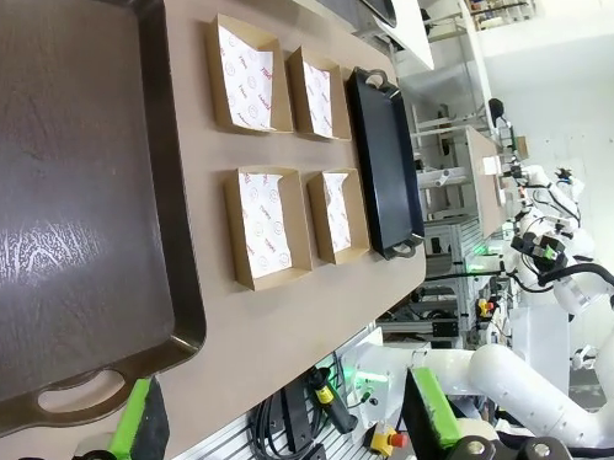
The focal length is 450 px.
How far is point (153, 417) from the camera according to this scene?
0.385ft

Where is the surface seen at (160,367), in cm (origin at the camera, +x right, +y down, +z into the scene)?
(-13.4, 12.6, 37.9)

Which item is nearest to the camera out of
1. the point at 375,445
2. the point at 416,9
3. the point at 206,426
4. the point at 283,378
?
the point at 206,426

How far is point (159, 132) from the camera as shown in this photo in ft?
1.374

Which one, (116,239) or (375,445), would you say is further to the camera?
(375,445)

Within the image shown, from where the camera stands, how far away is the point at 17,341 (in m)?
0.284

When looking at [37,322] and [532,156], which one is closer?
[37,322]

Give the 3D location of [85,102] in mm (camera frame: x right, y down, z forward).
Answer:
(-200, -117, 358)

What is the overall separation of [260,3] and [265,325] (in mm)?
474

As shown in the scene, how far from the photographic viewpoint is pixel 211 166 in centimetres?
49.8

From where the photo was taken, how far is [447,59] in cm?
376.8

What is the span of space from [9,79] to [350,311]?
0.619 m

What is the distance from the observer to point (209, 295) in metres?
0.477

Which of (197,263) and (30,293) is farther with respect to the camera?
(197,263)

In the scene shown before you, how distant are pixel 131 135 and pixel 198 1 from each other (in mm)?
225

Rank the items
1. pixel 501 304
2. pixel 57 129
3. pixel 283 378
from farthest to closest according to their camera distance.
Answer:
1. pixel 501 304
2. pixel 283 378
3. pixel 57 129

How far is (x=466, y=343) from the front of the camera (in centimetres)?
253.0

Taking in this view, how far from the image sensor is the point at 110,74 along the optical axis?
38.4 cm

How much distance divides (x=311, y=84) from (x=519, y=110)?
4.233 metres

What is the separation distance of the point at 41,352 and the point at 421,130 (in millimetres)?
4265

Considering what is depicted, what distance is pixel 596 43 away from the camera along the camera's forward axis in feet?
10.081

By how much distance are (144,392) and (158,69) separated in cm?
38.0

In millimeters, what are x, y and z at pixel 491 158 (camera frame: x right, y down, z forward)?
(1164, -455, 2619)
